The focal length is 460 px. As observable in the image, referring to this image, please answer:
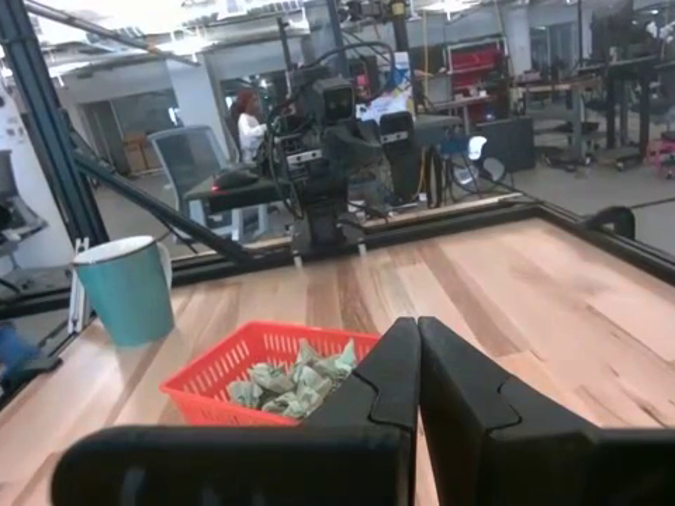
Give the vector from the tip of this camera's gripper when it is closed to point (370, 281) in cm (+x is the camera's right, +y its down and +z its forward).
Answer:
(2.7, 2.0, 51.0)

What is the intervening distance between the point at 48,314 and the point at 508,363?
2.342ft

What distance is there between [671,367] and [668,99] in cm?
474.7

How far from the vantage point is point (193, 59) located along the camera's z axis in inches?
152.40

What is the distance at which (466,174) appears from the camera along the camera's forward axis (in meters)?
3.729

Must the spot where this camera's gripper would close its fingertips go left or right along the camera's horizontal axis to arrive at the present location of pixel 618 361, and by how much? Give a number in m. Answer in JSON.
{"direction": "right", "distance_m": 0.215}

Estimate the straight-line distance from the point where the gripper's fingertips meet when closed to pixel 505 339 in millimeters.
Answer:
353

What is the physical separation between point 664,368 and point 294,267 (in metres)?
0.511

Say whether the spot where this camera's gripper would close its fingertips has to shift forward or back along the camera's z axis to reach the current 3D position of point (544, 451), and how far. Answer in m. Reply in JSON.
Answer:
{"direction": "back", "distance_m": 0.065}

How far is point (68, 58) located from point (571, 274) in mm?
4490

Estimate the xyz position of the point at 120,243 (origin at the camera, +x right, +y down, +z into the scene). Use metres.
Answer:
(-0.274, -0.011, 0.598)

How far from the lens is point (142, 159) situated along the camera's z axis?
4.086 metres

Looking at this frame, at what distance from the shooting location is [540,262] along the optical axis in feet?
1.884

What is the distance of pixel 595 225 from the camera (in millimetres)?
621

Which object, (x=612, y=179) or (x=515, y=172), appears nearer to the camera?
(x=612, y=179)

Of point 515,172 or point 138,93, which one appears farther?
point 515,172

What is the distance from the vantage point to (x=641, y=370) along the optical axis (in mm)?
346

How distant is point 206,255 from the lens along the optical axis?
814mm

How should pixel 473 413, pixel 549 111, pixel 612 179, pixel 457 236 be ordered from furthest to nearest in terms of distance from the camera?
pixel 549 111 > pixel 612 179 > pixel 457 236 > pixel 473 413

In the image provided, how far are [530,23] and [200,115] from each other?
3006mm

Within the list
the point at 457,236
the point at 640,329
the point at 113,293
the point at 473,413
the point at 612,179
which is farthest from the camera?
the point at 612,179

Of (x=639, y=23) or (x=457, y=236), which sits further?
(x=639, y=23)

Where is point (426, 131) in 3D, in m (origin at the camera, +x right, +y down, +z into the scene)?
(0.246, -0.333, 1.234)

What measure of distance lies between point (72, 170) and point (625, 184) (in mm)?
3967

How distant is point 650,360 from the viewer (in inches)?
13.93

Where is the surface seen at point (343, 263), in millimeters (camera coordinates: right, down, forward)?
(11, 16, 705)

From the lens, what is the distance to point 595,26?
150.85 inches
